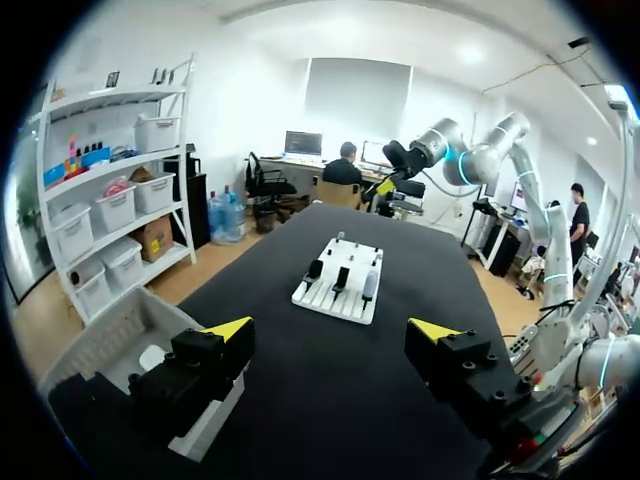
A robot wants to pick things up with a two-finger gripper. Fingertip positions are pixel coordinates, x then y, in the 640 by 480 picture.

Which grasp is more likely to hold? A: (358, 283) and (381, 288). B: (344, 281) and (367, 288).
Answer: A

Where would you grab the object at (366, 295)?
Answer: [[357, 288], [379, 291]]

